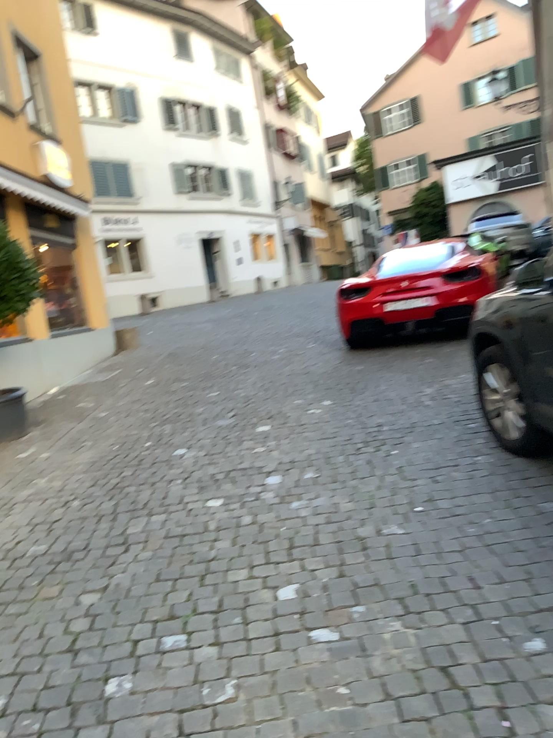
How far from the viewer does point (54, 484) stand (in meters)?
4.40

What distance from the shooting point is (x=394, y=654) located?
2064 mm

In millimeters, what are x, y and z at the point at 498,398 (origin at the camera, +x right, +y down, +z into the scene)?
(1350, 223, 3725)

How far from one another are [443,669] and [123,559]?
66.3 inches

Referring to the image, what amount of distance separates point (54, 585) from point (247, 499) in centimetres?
116

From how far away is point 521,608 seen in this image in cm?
224

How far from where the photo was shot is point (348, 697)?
6.23 feet

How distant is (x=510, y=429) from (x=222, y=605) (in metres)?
2.04

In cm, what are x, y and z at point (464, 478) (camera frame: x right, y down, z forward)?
(105, 66, 344)

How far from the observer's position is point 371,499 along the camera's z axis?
335cm

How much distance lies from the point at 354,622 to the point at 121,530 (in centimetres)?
162

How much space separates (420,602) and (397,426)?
224 cm

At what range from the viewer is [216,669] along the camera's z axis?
2117 mm

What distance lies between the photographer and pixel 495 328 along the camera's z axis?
3594 mm

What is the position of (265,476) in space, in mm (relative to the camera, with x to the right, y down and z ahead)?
(-66, 738, 3961)

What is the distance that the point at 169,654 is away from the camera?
2.23 meters

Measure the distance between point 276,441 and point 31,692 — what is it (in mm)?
2720

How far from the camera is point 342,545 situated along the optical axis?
9.45 feet
